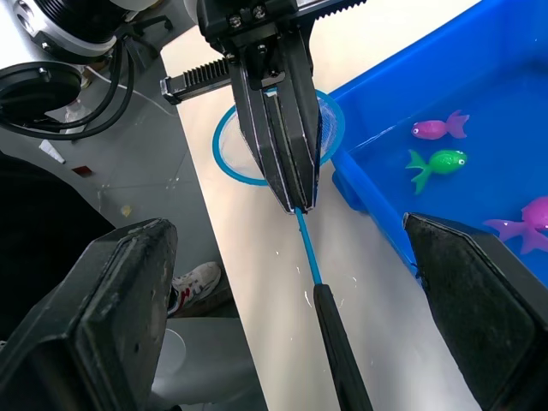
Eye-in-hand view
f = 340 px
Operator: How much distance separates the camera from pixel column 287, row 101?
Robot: Around 13.8cm
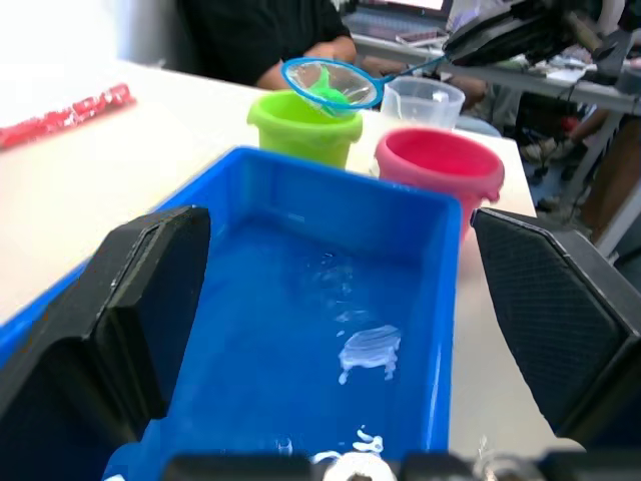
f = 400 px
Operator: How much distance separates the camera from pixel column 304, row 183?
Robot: Around 32.9cm
